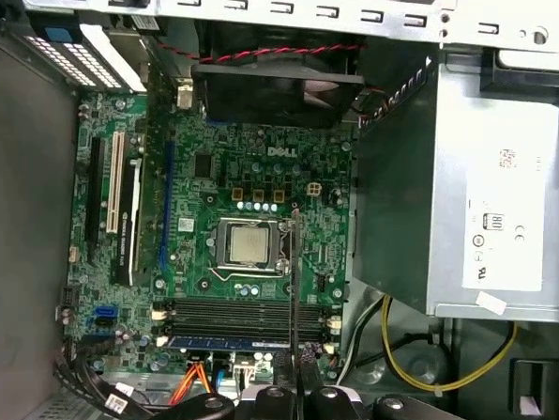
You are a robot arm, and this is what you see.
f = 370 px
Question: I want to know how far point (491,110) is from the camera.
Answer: 20.2 centimeters

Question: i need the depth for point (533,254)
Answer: 19.9 centimeters

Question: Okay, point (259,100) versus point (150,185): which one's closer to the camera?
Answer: point (259,100)

